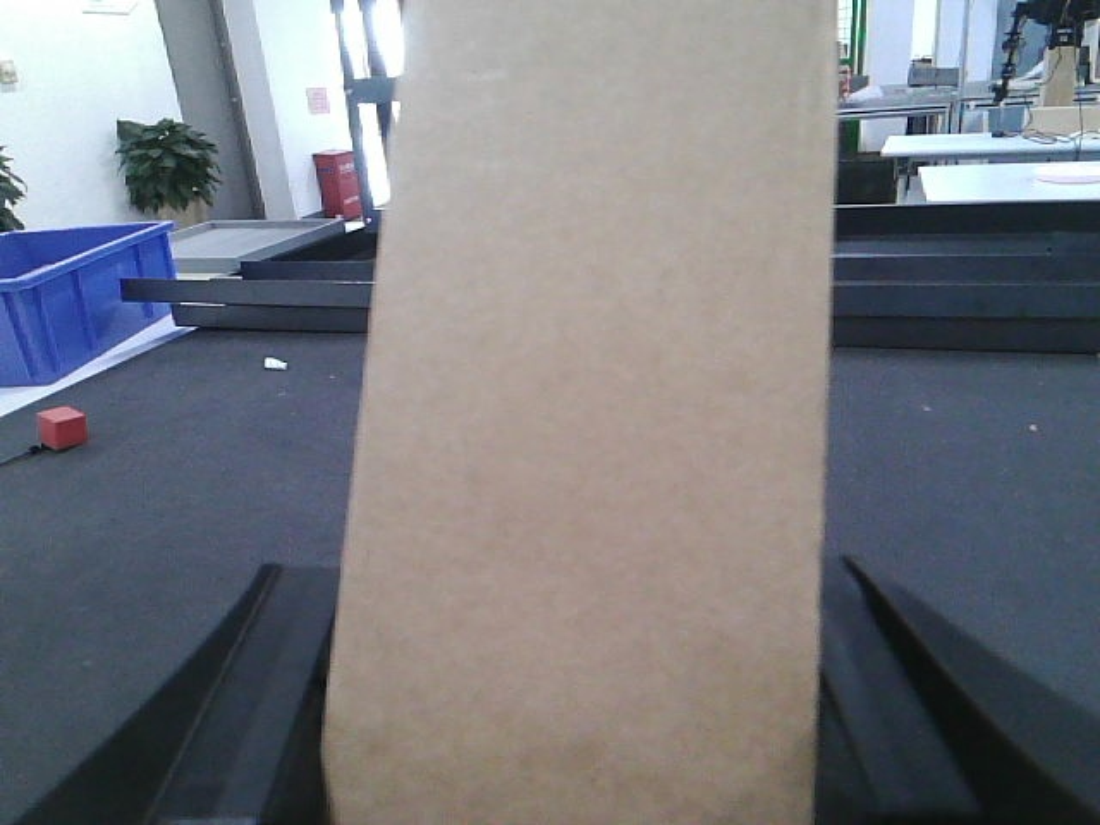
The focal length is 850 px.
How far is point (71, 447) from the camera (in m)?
0.95
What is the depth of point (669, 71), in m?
0.09
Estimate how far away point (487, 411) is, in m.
0.09
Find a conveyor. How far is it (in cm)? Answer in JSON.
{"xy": [155, 514], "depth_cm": 78.7}
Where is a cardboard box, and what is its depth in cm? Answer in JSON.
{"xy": [593, 430], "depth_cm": 8.6}
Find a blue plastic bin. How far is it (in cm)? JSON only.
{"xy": [76, 293], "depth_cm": 121.1}
